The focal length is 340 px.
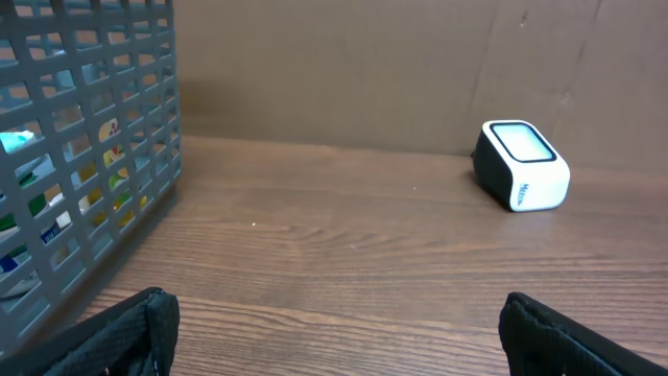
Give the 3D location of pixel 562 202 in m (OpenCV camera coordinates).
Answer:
(0.327, 0.019, 0.485)

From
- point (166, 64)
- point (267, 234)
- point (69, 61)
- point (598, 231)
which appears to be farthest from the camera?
point (598, 231)

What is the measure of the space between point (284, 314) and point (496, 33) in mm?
504

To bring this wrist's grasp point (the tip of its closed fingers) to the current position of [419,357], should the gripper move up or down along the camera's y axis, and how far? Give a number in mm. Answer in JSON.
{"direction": "down", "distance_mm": 100}

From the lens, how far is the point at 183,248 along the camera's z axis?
369 mm

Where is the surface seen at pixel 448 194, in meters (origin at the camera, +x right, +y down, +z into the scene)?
(0.163, 0.008, 0.490)

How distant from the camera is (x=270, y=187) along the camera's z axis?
19.28 inches

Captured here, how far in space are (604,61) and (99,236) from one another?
0.696 meters

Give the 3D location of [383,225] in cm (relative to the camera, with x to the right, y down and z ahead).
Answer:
(6.0, 4.4, 42.1)

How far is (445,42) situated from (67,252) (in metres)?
0.544

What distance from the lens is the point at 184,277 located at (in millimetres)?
331

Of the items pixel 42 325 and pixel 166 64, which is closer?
pixel 42 325

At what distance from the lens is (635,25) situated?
0.490 m

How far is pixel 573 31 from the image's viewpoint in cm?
50.2

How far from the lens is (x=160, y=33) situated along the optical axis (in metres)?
0.313

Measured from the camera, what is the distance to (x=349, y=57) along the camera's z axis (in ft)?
1.848

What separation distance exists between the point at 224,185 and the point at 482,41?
0.450 meters

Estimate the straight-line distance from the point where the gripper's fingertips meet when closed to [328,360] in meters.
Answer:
0.195

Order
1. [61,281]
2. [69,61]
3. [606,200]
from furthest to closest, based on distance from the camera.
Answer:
[606,200], [61,281], [69,61]

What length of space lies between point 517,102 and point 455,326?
1.398 feet

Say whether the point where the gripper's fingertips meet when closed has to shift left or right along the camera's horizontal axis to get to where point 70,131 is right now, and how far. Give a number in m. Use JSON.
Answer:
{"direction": "left", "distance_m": 0.180}

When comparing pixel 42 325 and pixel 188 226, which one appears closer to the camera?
pixel 42 325

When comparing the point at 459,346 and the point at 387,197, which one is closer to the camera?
the point at 459,346

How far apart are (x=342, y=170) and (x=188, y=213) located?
23.8cm

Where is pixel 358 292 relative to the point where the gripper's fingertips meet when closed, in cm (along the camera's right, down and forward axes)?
(2.3, 6.6, 22.9)

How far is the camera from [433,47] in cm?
53.7

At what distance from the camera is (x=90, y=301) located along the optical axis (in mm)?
295
